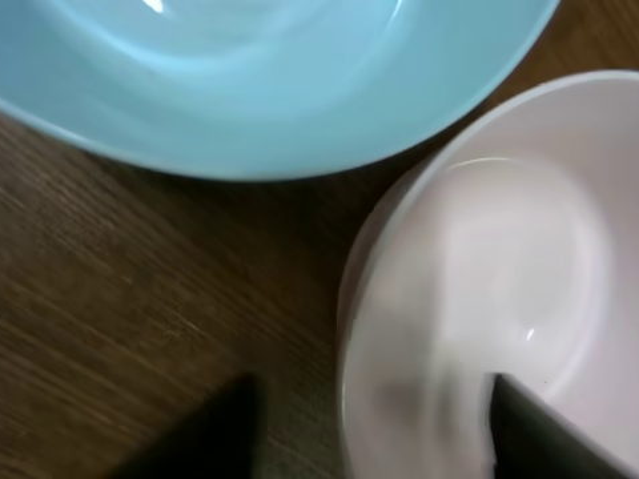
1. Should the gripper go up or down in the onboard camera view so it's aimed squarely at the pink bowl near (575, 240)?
Up.
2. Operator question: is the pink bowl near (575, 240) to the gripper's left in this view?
No.
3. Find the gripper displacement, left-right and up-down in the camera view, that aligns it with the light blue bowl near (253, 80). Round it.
Left 3 centimetres, then up 6 centimetres.
